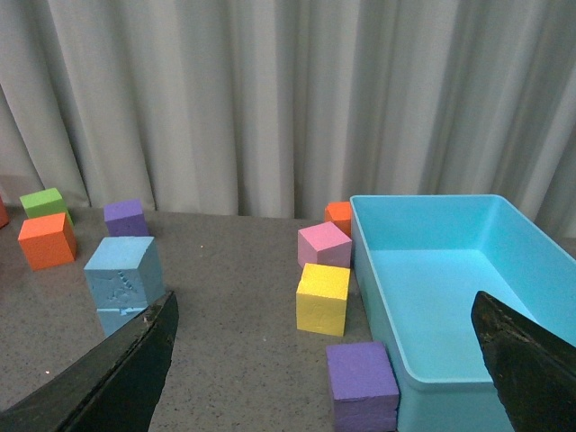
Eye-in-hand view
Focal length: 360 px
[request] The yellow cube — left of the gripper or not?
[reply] no
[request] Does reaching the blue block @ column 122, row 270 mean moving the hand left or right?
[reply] left
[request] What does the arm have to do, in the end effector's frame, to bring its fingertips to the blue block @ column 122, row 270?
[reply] left: 183 mm, then down: 164 mm, then forward: 222 mm
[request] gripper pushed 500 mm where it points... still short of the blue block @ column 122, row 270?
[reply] no
